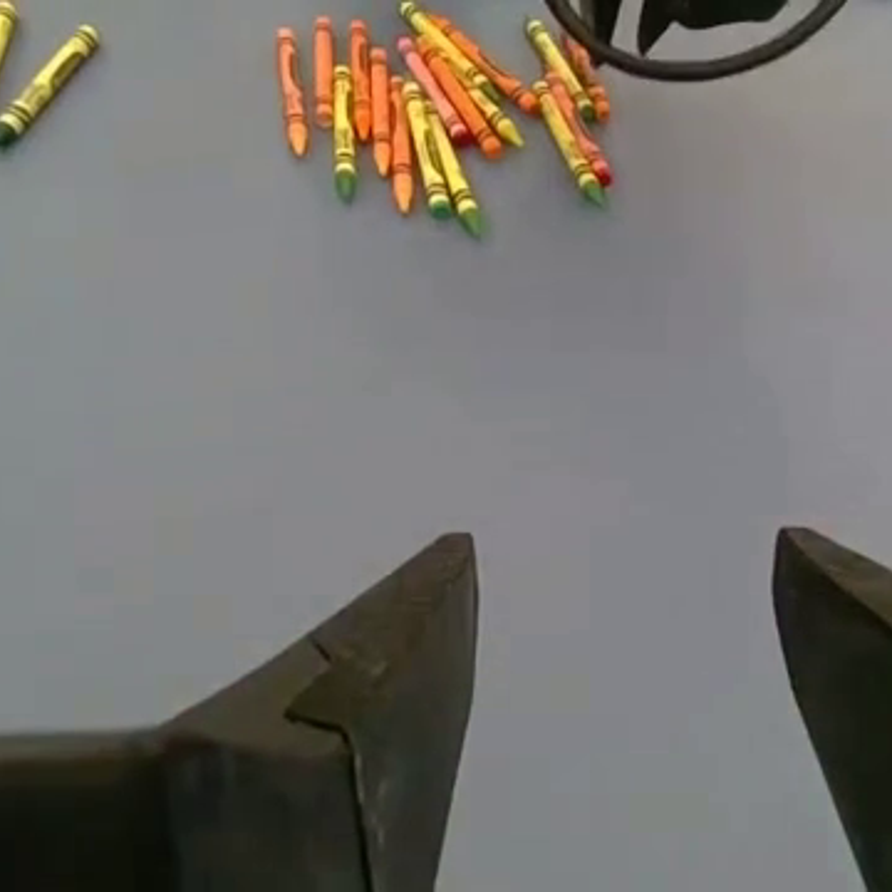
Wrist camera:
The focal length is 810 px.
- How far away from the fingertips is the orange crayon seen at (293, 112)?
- 33.0 centimeters, roughly.
